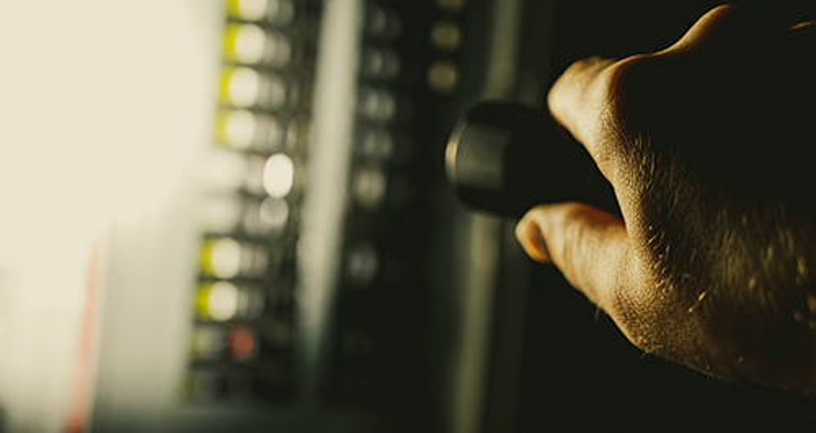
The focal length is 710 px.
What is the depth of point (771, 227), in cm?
15.9
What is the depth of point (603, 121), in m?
0.178
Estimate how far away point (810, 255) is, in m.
0.154
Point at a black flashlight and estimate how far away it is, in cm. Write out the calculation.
Pixel: (521, 162)
Opposite edges: (447, 142), (612, 190)
Size in the image = √((612 - 447)² + (190 - 142)²) = 172 px
True size ≈ 5.2 cm
Depth = focal length × true size / size in the image = 710 × 5.2 / 172 = 21.5 cm
